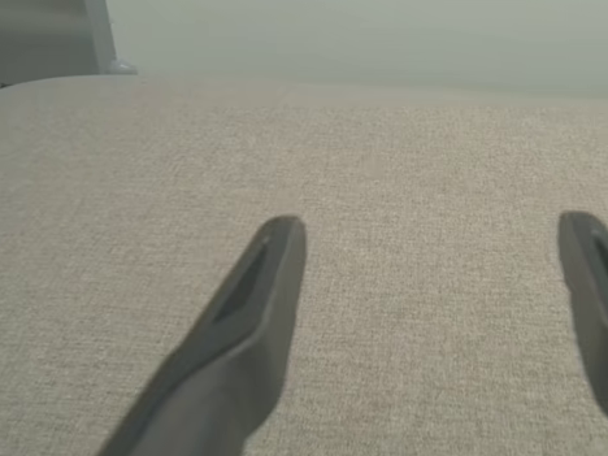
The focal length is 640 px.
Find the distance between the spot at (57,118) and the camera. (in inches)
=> Maybe 18.0 inches.
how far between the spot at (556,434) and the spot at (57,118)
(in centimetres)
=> About 37.6 centimetres apart.
